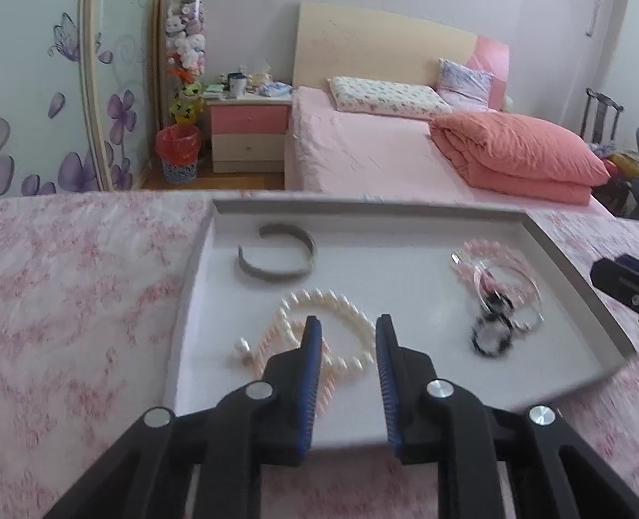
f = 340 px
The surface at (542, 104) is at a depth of 212.9cm.
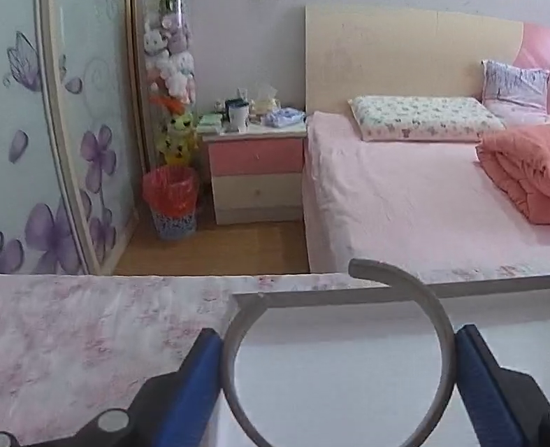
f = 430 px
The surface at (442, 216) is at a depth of 115.9cm.
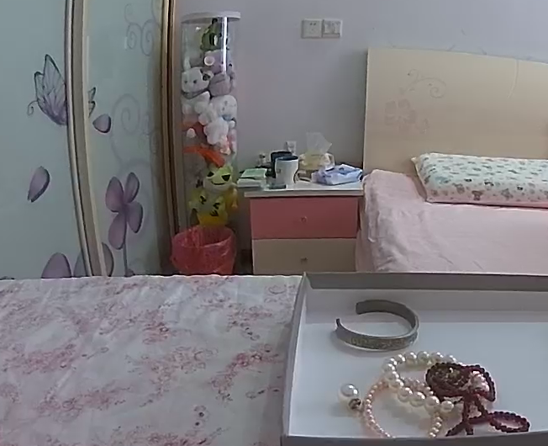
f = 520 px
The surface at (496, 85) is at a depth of 209.8cm.
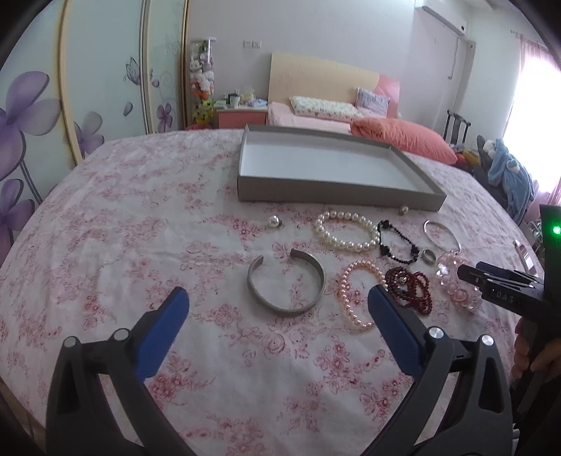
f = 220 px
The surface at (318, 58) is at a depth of 164.6cm.
